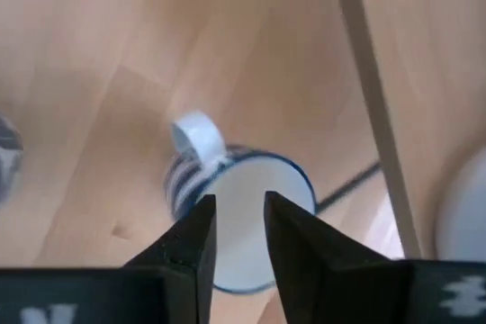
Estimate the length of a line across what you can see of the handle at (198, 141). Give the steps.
Physical size ≈ 3.3 cm
Endpoints: (180, 118), (217, 164)
Size in the image = √((217 − 180)² + (164 − 118)²) = 59 px
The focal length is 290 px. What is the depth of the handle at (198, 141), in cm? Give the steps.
Depth = focal length × physical size ÷ size in the image = 290 × 3.3 ÷ 59 = 16.2 cm
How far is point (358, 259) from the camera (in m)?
0.060
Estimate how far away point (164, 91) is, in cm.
23.2
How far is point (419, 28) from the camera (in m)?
0.124
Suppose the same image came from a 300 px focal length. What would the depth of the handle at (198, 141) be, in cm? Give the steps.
Depth = focal length × physical size ÷ size in the image = 300 × 3.3 ÷ 59 = 16.8 cm
